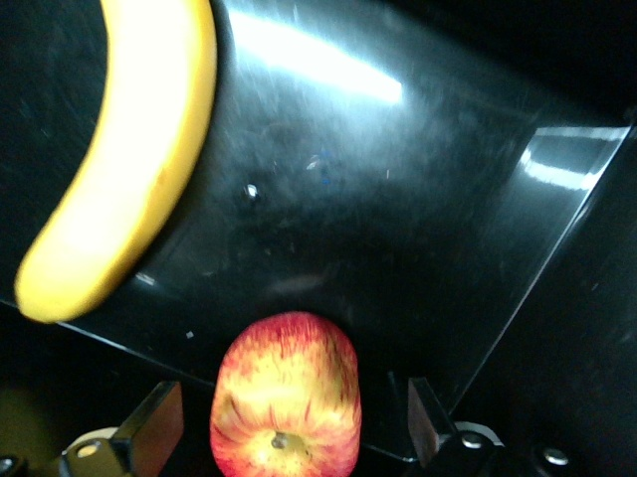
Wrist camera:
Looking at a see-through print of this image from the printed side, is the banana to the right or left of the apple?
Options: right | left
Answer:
left
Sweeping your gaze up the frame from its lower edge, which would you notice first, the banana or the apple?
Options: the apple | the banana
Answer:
the apple
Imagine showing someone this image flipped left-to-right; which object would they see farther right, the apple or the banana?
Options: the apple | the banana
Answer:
the banana
